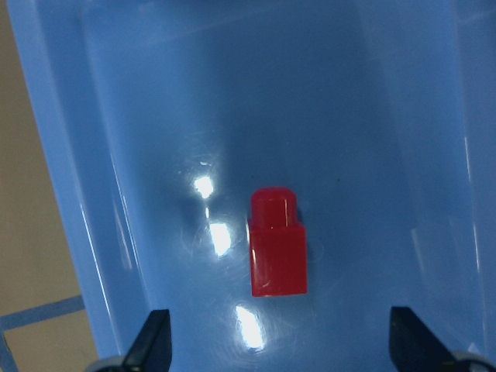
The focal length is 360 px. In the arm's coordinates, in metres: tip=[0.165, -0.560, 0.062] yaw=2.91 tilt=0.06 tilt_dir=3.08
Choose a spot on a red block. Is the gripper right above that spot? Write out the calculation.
Red block: at (278, 251)
Going straight down, the gripper lands at: (269, 285)
Offset right in the image ≈ 0.006 m
Offset up in the image ≈ 0.019 m
Image right, in the arm's axes = (cos(yaw), sin(yaw)) = (cos(2.91), sin(2.91)) = (-0.973, 0.230)
Image up, in the arm's axes = (-sin(yaw), cos(yaw)) = (-0.230, -0.973)
Move = offset right × image right + offset up × image up = 0.006 × (-0.973, 0.230) + 0.019 × (-0.230, -0.973) = (-0.010, -0.017) m
Target = tip + move = (0.165, -0.560) + (-0.010, -0.017) = (0.155, -0.577) m
Distance to move = √((-0.010)² + (-0.017)²) = 0.01972 m
Lined up (within 0.02 m)? 0.01972 < 0.02, so yes
